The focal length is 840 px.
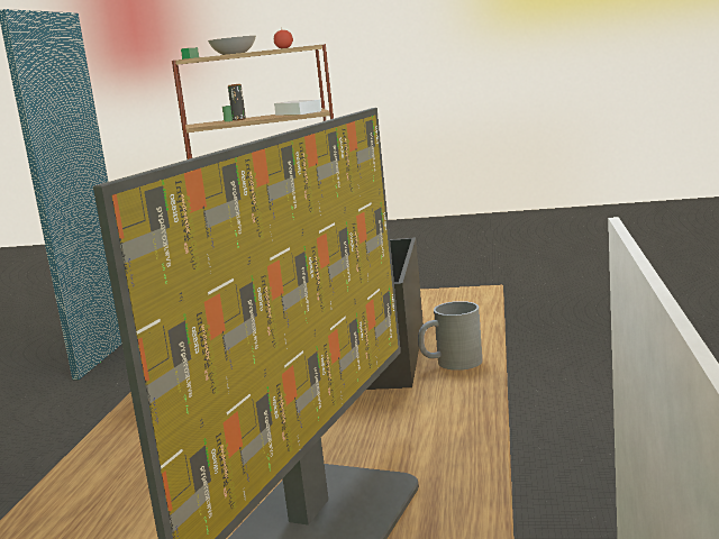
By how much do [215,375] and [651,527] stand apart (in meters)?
0.967

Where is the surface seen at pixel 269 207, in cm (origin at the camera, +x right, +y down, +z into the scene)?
(-9.0, -6.2, 83.2)

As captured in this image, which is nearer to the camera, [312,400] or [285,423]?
[285,423]

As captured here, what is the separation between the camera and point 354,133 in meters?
1.025

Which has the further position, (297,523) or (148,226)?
(297,523)

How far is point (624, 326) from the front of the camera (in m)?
1.593

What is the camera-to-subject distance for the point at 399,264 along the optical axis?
61.51 inches

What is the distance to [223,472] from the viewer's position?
2.484ft

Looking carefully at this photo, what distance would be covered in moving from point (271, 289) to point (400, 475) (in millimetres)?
329

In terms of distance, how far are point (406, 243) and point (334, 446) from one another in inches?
20.27

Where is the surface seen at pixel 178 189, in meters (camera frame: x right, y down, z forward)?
(-0.150, -0.066, 0.692)

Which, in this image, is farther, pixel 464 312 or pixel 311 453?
pixel 464 312

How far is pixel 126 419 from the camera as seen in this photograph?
1302mm

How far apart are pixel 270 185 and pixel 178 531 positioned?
33.7cm

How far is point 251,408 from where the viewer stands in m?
0.802

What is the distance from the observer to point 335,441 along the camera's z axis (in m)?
1.154

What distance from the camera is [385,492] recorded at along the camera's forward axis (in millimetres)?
990
